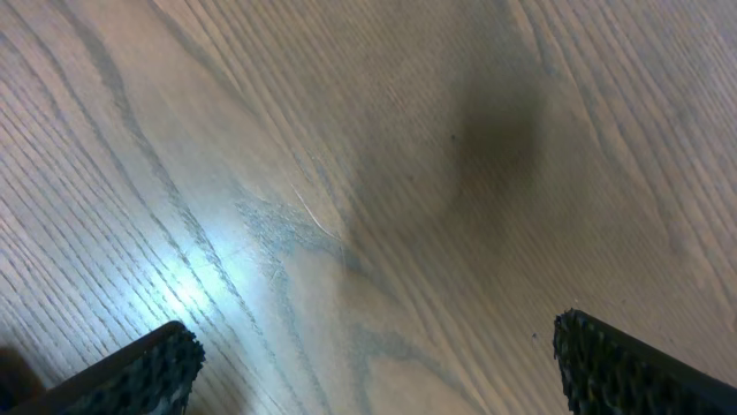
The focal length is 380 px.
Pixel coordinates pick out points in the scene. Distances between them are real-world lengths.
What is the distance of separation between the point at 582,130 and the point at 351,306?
20.5cm

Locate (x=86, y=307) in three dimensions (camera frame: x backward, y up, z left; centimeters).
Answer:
(-21.8, -5.8, 16.8)

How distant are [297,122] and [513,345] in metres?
0.207

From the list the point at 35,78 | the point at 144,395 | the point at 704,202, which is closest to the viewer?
the point at 144,395

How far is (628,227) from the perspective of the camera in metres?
0.270

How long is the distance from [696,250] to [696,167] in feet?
0.206

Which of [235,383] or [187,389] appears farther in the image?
[235,383]

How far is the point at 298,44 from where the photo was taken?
0.243 m

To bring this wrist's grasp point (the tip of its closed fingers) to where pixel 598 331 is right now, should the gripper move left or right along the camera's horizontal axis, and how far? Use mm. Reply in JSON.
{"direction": "right", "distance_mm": 48}

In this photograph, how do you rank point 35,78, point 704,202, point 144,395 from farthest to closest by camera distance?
point 704,202
point 35,78
point 144,395

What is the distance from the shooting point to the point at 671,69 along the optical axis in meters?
0.281

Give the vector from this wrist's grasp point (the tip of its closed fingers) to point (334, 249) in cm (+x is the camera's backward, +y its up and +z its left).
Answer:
(-14.4, 0.7, 2.3)

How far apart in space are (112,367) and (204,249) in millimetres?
169

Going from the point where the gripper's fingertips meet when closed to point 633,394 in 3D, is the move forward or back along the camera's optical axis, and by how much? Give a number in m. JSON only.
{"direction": "back", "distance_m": 0.028}

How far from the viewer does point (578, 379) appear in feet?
0.278

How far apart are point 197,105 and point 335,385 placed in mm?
196

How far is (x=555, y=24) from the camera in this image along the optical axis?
26.9cm

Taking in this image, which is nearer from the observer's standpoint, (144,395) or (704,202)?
(144,395)

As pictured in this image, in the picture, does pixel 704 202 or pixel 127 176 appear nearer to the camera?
pixel 127 176

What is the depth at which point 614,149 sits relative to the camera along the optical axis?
271 millimetres

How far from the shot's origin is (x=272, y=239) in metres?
0.235

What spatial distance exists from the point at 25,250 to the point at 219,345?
12.4 cm

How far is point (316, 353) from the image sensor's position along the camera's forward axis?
9.25 inches

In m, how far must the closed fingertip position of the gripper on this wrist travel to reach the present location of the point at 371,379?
0.163

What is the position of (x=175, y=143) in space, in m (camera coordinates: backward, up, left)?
(-0.229, 0.040, 0.121)

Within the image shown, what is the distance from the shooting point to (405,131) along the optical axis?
0.250 m

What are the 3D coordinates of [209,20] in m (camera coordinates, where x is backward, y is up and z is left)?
(-0.236, 0.119, 0.103)
